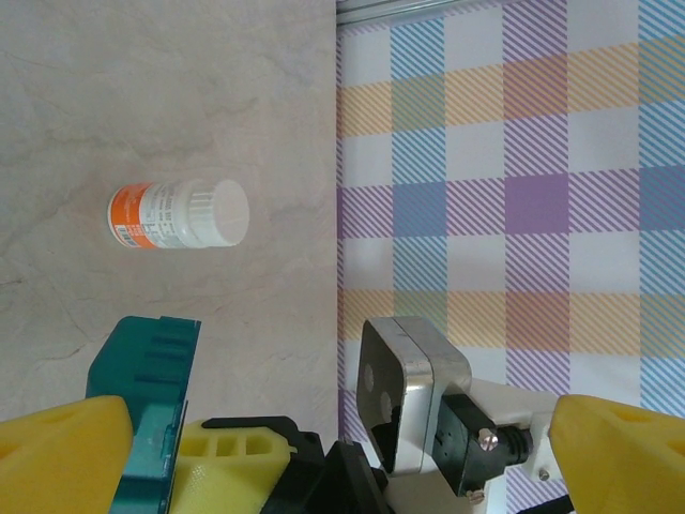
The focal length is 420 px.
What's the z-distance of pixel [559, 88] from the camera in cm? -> 61.8
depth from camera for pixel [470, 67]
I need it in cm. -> 66.0
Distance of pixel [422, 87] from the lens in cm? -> 68.7
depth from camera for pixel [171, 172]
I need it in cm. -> 32.4
